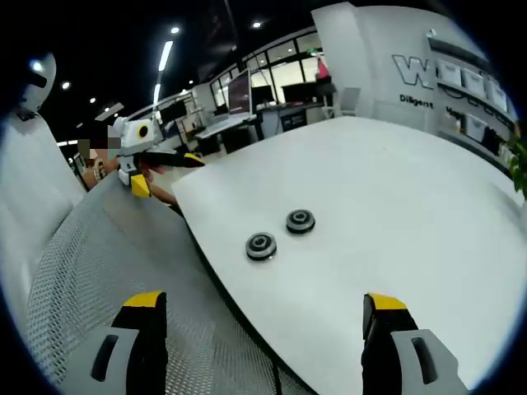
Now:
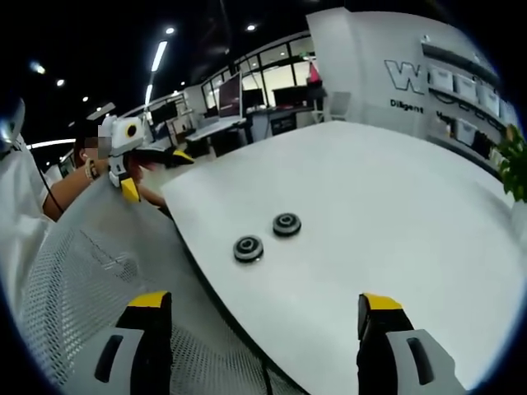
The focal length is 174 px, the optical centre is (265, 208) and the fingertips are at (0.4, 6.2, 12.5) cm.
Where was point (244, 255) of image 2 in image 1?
[257, 253]
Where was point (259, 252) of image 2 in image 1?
[272, 249]
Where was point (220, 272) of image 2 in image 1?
[232, 270]
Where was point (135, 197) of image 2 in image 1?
[145, 192]
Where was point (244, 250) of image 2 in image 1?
[256, 248]
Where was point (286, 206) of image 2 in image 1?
[298, 203]
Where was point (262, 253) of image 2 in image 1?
[275, 250]
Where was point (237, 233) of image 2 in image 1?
[250, 230]
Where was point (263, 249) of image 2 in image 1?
[276, 247]
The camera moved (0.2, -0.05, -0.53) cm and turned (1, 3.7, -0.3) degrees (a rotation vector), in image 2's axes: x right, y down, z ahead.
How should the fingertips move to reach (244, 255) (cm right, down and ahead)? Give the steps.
Match in image 1: (257, 253)
Lens distortion: small
Corrected for the turn = (257, 253) rotated by (-1, -3.7, 0.3) degrees = (245, 256)
Shift in x = 245 - 244 = 1 px, too small to triangulate
Estimated depth ~ 22.6 cm
Right of the camera ~ -2.8 cm
Down from the camera ~ 6.3 cm
Offset = (right, down, depth) - fingertips = (-2.8, 6.3, 22.6) - (0.4, 6.2, 12.5) = (-3.2, 0.1, 10.1) cm
Would the fingertips close on that exact spot? no
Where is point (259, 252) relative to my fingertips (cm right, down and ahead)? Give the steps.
Match in image 1: (272, 249)
Lens distortion: small
Corrected for the turn = (272, 249) rotated by (-1, -3.7, 0.3) degrees = (261, 252)
Shift in x = 261 - 259 = 2 px, too small to triangulate
Estimated depth ~ 22.8 cm
Right of the camera = (x - centre x) * depth / focal length = (259 - 265) * 22.8 / 174 = -0.8 cm
Down from the camera = (y - centre y) * depth / focal length = (252 - 208) * 22.8 / 174 = 5.8 cm
Offset = (right, down, depth) - fingertips = (-0.8, 5.8, 22.8) - (0.4, 6.2, 12.5) = (-1.2, -0.4, 10.3) cm
Would the fingertips close on that exact spot? no
